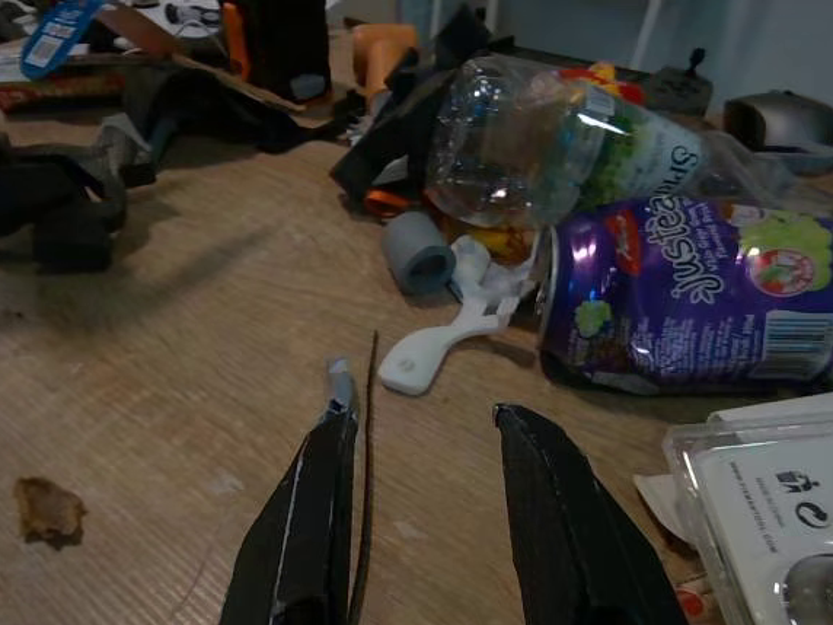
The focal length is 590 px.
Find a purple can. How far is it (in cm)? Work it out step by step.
Location: (674, 292)
Endpoints: (693, 200), (693, 389)
Apparent size = 389 - 200 = 189 px
Actual size ~ 7.4 cm
Distance from the camera = focal length * actual size / apparent size = 590 * 7.4 / 189 = 23.1 cm
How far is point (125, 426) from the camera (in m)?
0.24
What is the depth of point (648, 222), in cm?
22.9
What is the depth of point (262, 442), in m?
0.23
